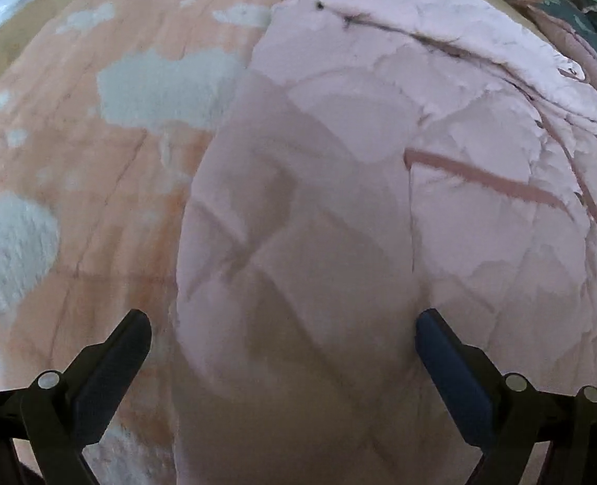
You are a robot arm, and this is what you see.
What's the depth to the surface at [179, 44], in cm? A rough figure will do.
That's 21 centimetres.
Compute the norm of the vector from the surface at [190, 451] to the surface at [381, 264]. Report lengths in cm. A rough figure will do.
They're about 9 centimetres apart.
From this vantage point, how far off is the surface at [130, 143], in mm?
It's about 160 millimetres away.
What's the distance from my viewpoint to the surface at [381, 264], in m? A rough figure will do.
The surface at [381, 264] sits about 0.12 metres away.
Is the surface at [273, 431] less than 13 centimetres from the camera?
yep
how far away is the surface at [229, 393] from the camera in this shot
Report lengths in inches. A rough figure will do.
Roughly 3 inches.
